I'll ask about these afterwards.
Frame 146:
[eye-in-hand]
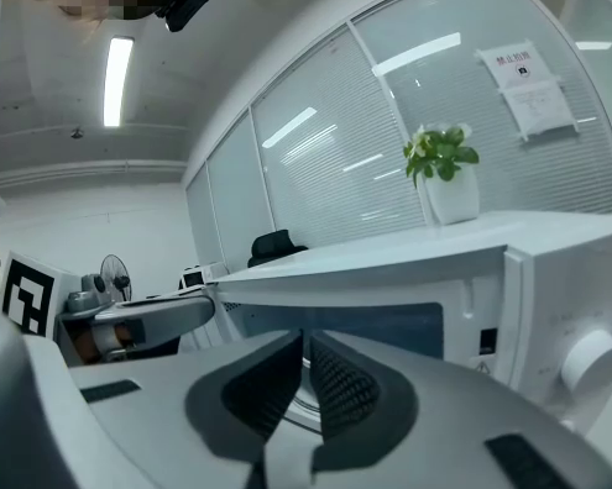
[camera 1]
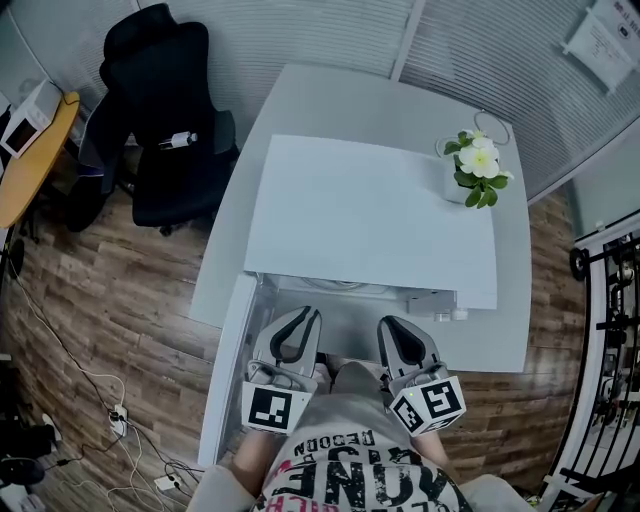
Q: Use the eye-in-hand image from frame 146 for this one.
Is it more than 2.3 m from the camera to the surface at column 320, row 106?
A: no
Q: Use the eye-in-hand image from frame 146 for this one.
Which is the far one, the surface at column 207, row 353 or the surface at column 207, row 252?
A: Comparing the surface at column 207, row 252 and the surface at column 207, row 353, the more distant object is the surface at column 207, row 252.
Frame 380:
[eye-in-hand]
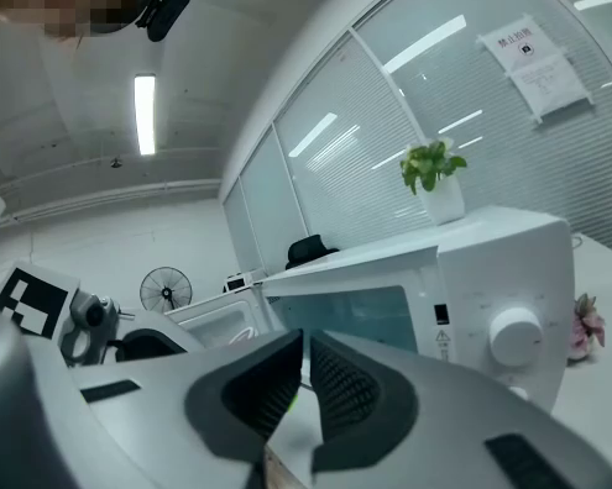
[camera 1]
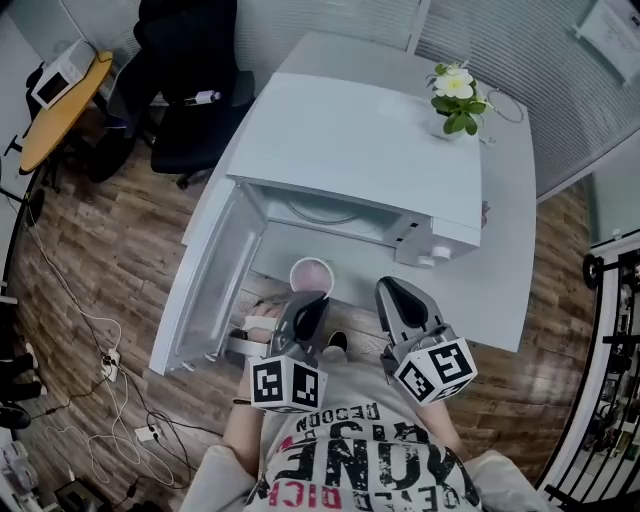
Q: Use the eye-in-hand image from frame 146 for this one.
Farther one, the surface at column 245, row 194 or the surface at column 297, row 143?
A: Of the two, the surface at column 245, row 194 and the surface at column 297, row 143, the farther is the surface at column 245, row 194.
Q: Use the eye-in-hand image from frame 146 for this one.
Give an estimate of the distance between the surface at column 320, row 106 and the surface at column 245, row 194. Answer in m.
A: Between the surface at column 320, row 106 and the surface at column 245, row 194, the distance is 1.01 m.
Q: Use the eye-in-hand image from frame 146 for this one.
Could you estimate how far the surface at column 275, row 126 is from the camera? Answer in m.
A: Seen from the camera, the surface at column 275, row 126 lies at a depth of 1.30 m.
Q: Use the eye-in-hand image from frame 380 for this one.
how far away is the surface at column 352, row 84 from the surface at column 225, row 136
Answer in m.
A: The surface at column 225, row 136 and the surface at column 352, row 84 sit about 2.30 m from each other.
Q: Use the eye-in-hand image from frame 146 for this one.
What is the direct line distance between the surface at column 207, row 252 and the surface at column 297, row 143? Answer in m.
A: From the surface at column 207, row 252 to the surface at column 297, row 143 it is 2.04 m.
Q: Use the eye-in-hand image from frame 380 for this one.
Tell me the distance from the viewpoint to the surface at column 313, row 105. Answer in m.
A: The surface at column 313, row 105 has a depth from the camera of 1.23 m.
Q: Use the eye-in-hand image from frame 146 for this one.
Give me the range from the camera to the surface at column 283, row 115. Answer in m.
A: The estimated depth of the surface at column 283, row 115 from the camera is 1.23 m.
